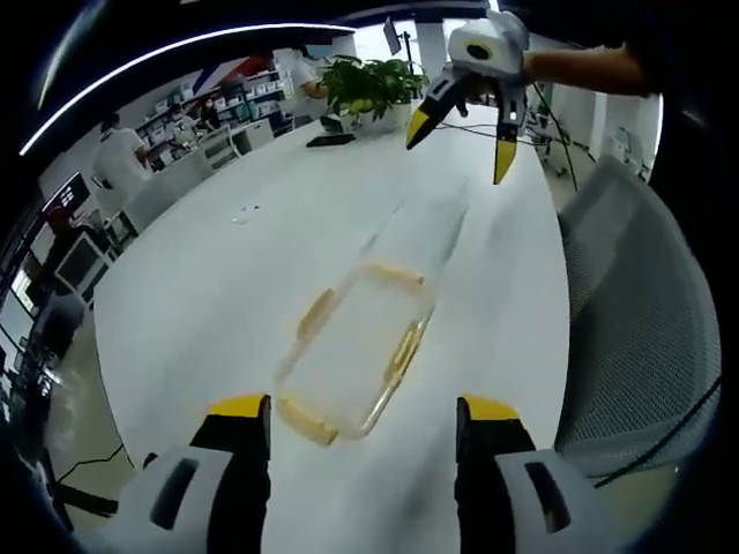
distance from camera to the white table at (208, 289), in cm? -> Depth: 33.1 centimeters.
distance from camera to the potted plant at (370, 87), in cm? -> Depth: 60.9 centimeters.
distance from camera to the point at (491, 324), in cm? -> Depth: 23.2 centimeters.
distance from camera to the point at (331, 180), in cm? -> Depth: 50.8 centimeters.
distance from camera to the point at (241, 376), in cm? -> Depth: 22.8 centimeters.
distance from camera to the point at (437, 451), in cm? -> Depth: 16.1 centimeters.
